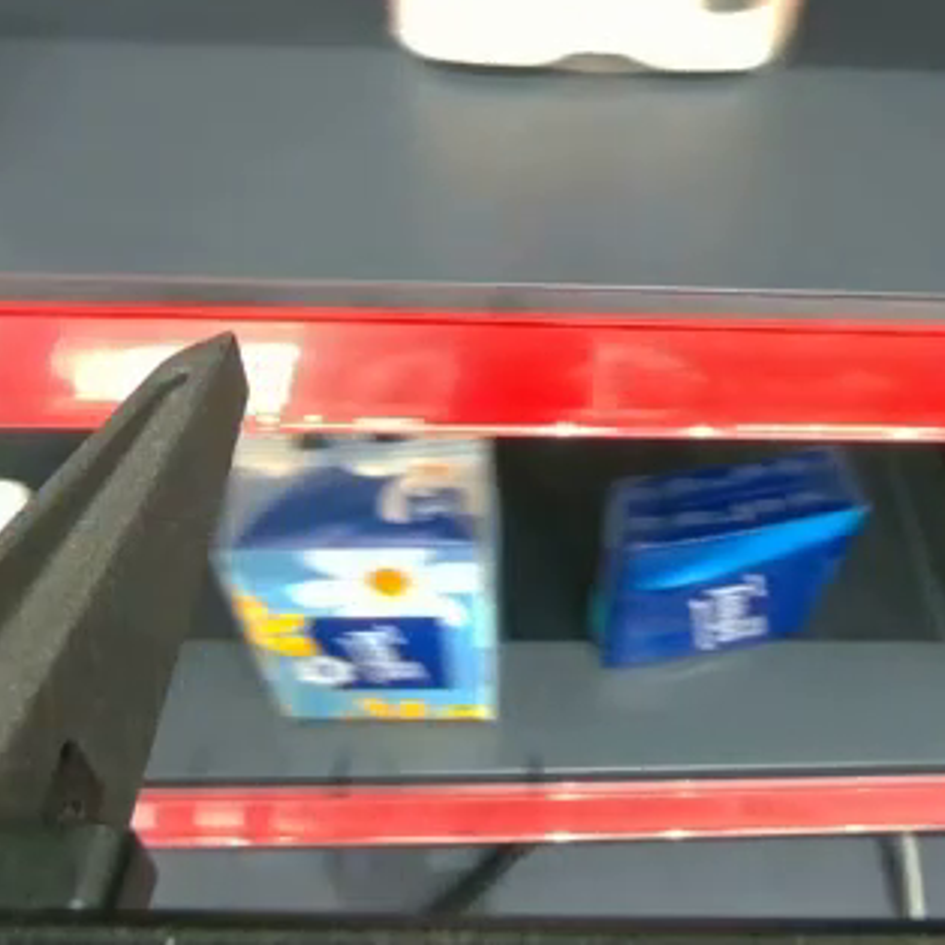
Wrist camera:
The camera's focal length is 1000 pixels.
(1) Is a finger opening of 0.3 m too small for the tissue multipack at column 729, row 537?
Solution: no
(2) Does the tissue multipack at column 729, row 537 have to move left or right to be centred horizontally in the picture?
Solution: left
